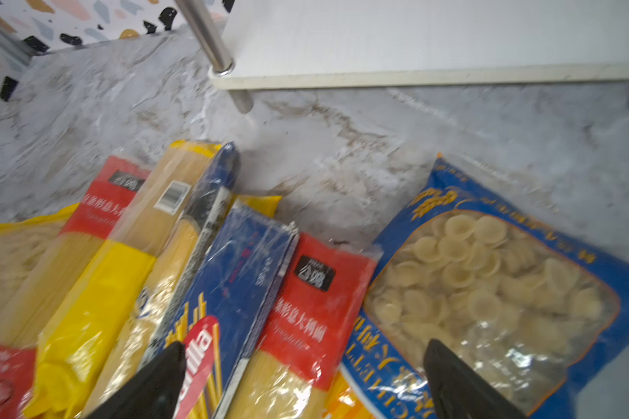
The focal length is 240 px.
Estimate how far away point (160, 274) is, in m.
0.227
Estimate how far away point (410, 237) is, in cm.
21.2
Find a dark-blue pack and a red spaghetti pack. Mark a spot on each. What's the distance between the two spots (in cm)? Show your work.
Dark-blue pack: at (529, 301), depth ≈ 16.8 cm
Red spaghetti pack: at (295, 359), depth ≈ 20.4 cm
Offset in the image plane ≈ 17.3 cm
Depth offset = 20.4 − 16.8 = 3.6 cm
Total distance = √(offset in the image plane² + depth offset²) = √(17.3² + 3.6²) = 17.7 cm
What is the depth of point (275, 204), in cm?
27.6
